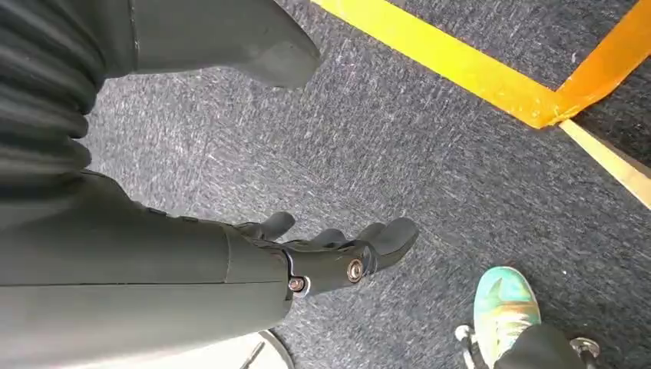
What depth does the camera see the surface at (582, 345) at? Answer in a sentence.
Relative to the camera, the surface at (582, 345) sits at a depth of 54.4 centimeters.
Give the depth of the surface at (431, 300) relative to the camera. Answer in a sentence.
Relative to the camera, the surface at (431, 300) sits at a depth of 64.0 centimeters.
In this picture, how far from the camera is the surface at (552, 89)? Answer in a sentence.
Measured from the camera, the surface at (552, 89) is 45.0 centimeters away.
